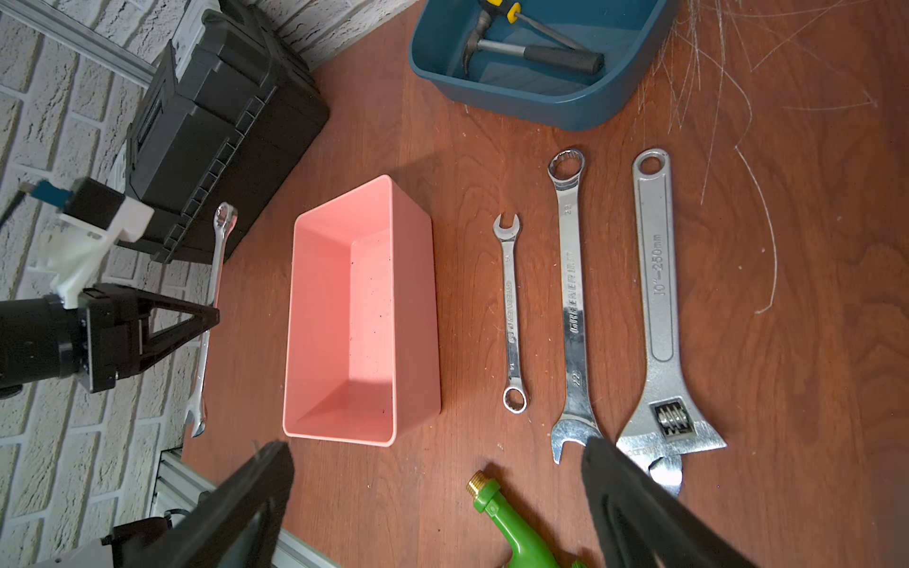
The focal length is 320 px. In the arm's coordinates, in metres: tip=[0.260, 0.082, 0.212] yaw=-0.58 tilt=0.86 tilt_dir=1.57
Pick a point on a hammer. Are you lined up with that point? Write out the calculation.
Hammer: at (536, 48)
Where the gripper would land, going straight down: (575, 398)
Gap right in the picture ≈ -0.011 m
Gap up in the picture ≈ 0.319 m
Picture right, in the arm's axes = (cos(yaw), sin(yaw)) = (cos(-0.58), sin(-0.58)) = (0.836, -0.548)
Picture up, in the arm's axes = (-sin(yaw), cos(yaw)) = (0.548, 0.836)
Move = gap right × picture right + gap up × picture up = -0.011 × (0.836, -0.548) + 0.319 × (0.548, 0.836) = (0.166, 0.273) m
New position = tip + move = (0.260, 0.082) + (0.166, 0.273) = (0.426, 0.355) m
Distance to move = √(0.166² + 0.273²) = 0.320 m
Lined up (within 0.02 m)? 0.320 ≥ 0.02, so no
